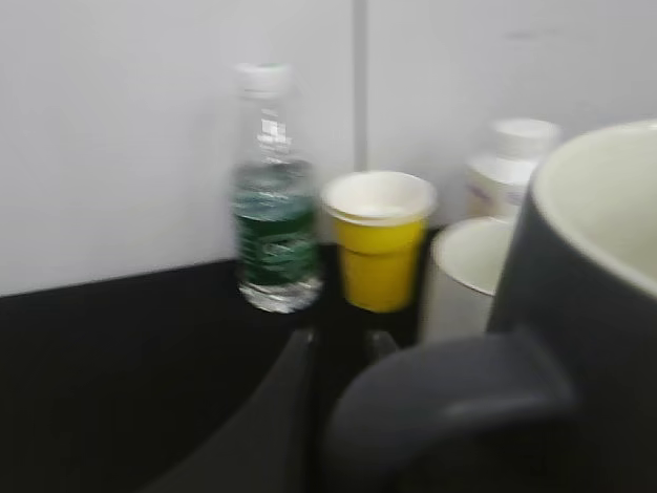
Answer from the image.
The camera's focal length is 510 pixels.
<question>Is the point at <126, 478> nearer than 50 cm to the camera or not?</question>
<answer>Yes.</answer>
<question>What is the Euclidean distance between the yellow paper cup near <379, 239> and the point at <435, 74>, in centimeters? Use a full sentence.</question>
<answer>The point at <435, 74> lies at a distance from the yellow paper cup near <379, 239> of about 15.6 cm.</answer>
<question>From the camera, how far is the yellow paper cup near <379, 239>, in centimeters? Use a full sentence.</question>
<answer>The z-distance from the camera to the yellow paper cup near <379, 239> is 32.5 cm.</answer>
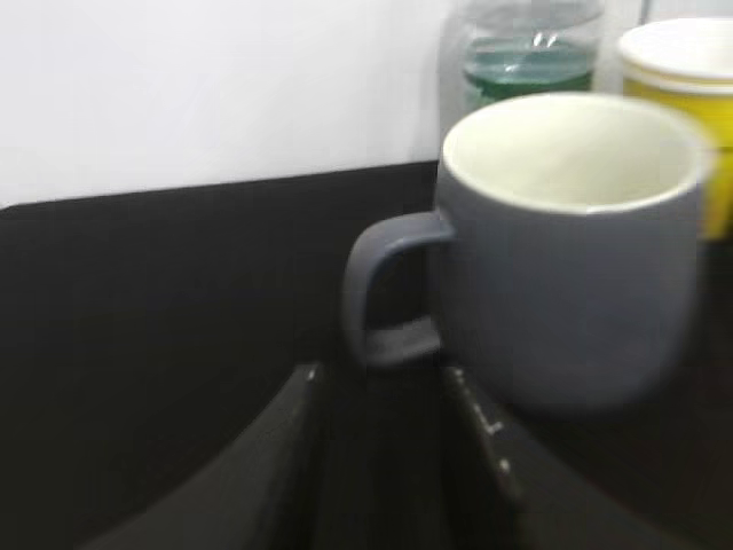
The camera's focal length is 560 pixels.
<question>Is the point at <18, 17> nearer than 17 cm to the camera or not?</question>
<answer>No.</answer>
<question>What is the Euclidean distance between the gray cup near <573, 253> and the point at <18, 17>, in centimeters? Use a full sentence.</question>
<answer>The point at <18, 17> lies at a distance from the gray cup near <573, 253> of about 28.8 cm.</answer>
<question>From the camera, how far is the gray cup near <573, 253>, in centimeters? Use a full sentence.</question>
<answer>The z-distance from the camera to the gray cup near <573, 253> is 14.9 cm.</answer>
